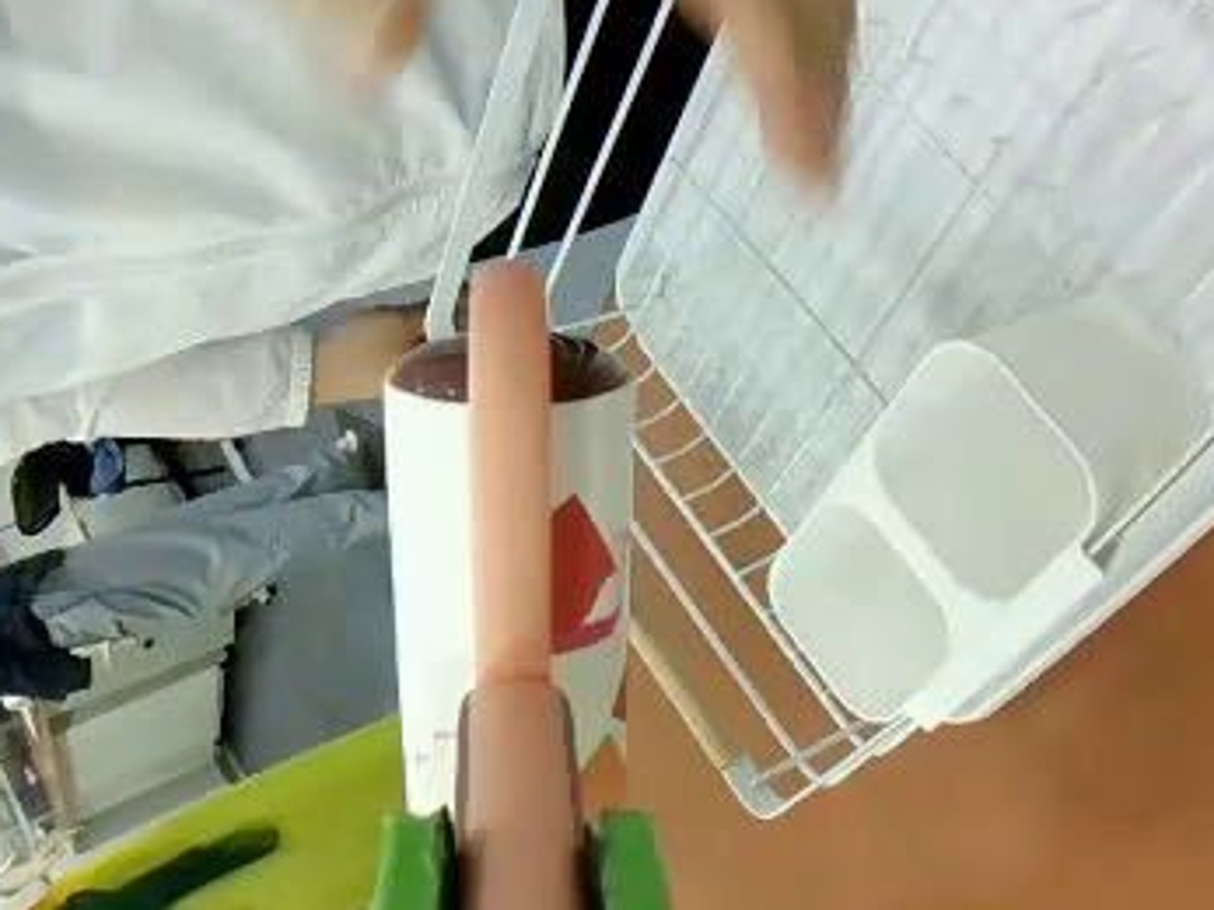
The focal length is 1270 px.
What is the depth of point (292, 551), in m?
3.405
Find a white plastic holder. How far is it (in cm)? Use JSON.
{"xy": [1026, 435], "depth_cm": 37.7}
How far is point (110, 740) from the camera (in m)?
5.789
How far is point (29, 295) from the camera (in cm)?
58.3
